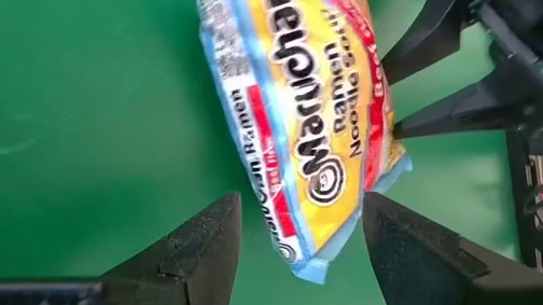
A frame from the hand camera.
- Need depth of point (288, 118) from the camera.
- roughly 13.2 cm
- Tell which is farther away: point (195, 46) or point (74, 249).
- point (195, 46)
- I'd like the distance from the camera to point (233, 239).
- roughly 9.1 cm
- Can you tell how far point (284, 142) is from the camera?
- roughly 13.3 cm
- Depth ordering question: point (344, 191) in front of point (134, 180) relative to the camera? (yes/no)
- no
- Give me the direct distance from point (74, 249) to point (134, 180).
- roughly 3.0 cm
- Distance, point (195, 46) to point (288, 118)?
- roughly 5.2 cm
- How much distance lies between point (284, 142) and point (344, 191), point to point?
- roughly 4.1 cm
